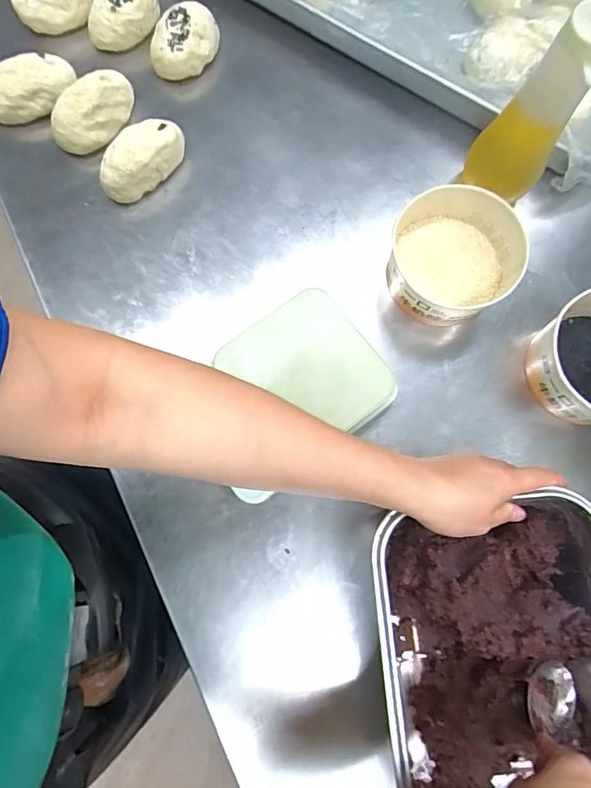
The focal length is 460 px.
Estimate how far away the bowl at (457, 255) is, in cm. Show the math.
Edges: (387, 261), (528, 261)
Physical size: about 14.5 cm
Size in the image = 528 - 387 = 141 px
Distance = focal length * physical size / size in the image = 460 * 14.5 / 141 = 47.3 cm
